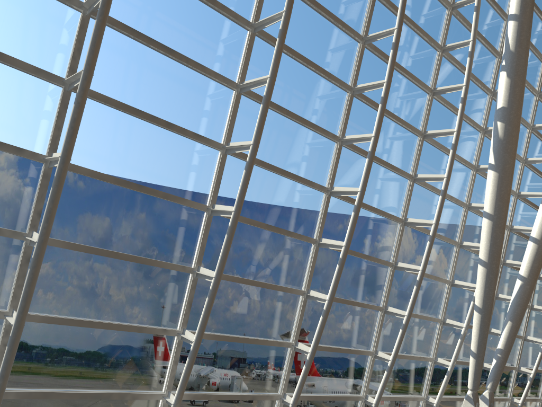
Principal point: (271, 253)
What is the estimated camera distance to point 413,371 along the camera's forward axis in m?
12.7

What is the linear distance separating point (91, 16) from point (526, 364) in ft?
57.5

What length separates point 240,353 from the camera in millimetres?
9075

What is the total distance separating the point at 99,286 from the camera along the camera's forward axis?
7.26m

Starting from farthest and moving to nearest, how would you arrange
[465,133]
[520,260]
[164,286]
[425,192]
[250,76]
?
1. [520,260]
2. [465,133]
3. [425,192]
4. [250,76]
5. [164,286]

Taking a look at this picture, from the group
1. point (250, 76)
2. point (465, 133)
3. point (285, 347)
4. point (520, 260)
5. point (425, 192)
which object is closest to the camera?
point (250, 76)

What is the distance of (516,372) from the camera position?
16482mm

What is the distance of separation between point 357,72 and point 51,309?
759 centimetres

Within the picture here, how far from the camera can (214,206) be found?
816cm

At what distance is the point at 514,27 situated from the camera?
34.8 feet

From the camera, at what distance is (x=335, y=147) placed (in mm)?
9979

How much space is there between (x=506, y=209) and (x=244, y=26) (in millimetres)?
7250

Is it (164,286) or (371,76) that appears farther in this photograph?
(371,76)

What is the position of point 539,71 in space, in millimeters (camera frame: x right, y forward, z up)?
(8670, 15091, 5892)

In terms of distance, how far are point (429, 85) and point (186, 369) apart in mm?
9079

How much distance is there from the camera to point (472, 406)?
38.1 feet

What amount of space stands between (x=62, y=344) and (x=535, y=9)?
16.2 m

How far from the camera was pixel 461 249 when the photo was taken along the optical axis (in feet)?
44.3

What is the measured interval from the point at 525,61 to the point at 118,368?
35.4 feet

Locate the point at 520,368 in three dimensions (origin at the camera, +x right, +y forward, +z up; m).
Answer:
(8.79, 16.43, -4.02)

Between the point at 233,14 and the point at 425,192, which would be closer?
the point at 233,14

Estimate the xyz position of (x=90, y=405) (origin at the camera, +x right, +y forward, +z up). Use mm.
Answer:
(-2861, 7387, -2386)

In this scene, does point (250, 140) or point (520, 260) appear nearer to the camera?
point (250, 140)
